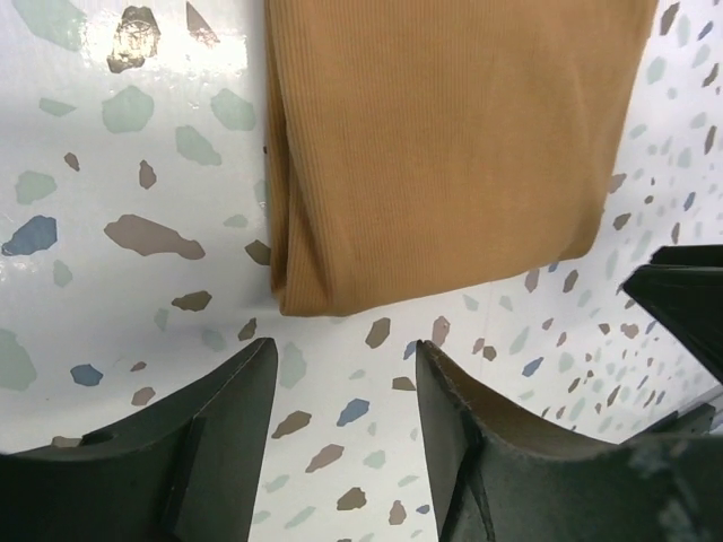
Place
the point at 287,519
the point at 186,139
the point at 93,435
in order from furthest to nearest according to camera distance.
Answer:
the point at 287,519 → the point at 186,139 → the point at 93,435

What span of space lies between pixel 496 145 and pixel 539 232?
53 millimetres

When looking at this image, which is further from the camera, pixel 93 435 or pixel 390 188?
pixel 390 188

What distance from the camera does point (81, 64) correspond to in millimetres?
123

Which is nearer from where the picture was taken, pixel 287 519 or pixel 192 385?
pixel 192 385

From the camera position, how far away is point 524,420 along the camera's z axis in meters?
0.081

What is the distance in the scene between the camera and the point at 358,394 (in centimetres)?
21.5

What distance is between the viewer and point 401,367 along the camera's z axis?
225 mm

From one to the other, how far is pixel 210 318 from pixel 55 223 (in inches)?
2.29

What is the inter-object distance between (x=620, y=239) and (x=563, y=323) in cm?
7.1

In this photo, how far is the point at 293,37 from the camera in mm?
134

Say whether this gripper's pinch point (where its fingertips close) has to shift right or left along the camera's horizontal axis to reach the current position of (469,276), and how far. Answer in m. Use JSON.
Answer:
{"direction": "right", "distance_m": 0.053}

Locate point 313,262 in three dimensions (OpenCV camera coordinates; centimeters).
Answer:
(-2.0, -0.4, 15.7)

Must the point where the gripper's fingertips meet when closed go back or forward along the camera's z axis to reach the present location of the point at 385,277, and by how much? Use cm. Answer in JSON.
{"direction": "forward", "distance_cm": 2.4}

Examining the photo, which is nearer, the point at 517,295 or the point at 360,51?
the point at 360,51

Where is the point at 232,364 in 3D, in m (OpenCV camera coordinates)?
(-0.036, 0.023, 0.115)

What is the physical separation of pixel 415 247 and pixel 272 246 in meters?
0.056

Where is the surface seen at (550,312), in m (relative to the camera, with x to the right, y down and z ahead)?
(0.116, 0.024, 0.280)

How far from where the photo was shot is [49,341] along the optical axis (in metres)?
0.139

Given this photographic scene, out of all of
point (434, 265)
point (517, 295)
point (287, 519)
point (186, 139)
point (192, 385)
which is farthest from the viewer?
point (517, 295)

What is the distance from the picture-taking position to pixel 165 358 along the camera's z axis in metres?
0.160

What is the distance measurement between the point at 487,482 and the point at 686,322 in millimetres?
161

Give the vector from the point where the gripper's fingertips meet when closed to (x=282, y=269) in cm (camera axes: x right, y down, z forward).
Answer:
(-2.4, -2.6, 1.8)

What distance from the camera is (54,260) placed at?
134mm

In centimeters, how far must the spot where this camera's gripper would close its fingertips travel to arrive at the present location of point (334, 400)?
7.0

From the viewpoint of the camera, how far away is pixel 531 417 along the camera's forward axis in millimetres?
84

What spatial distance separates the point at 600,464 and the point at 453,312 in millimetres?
194
